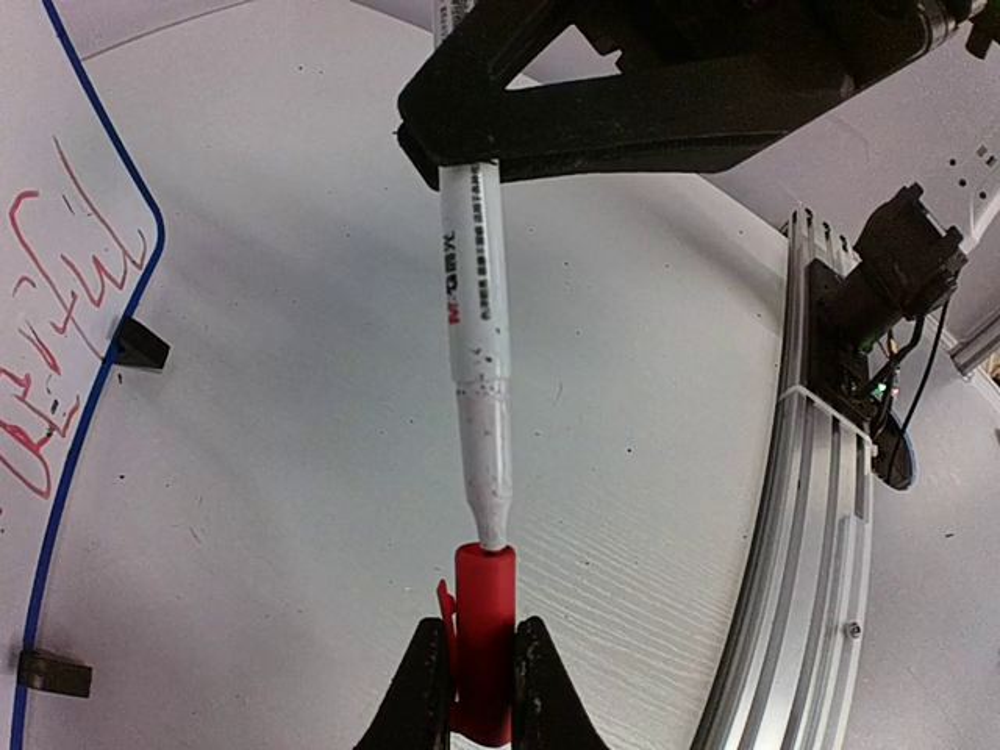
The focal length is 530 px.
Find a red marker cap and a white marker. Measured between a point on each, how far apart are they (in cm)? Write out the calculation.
Red marker cap: pixel (480, 617), depth ≈ 8.2 cm
White marker: pixel (471, 188), depth ≈ 8.2 cm
Gap across the image ≈ 7.1 cm
Depth gap = 8.2 - 8.2 = 0.0 cm
Distance = √(gap across the image² + depth gap²) = √(7.1² + 0.0²) = 7.1 cm
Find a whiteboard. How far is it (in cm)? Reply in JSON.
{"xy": [82, 238], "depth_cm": 18.8}
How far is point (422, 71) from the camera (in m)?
0.08
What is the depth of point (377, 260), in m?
0.32
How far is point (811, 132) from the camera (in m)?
0.47
